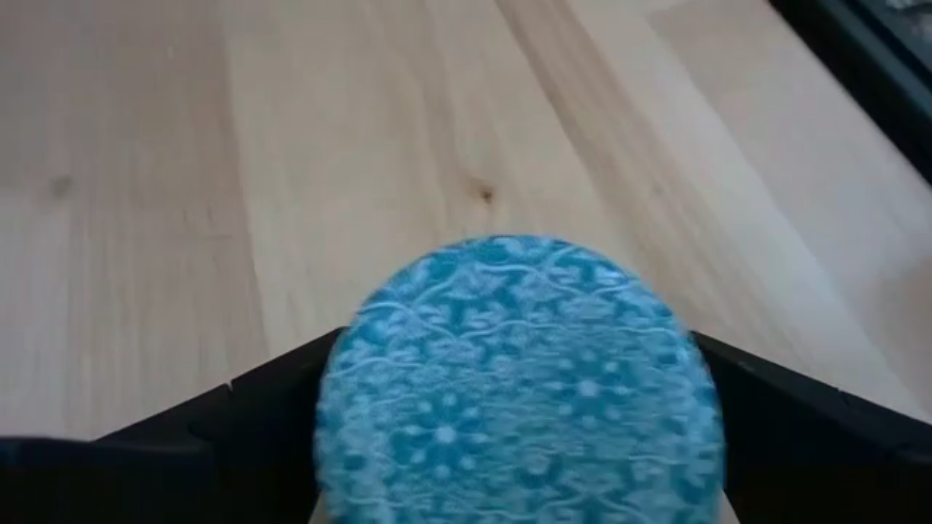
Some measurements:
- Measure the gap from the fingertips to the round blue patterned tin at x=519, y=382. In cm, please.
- 4 centimetres
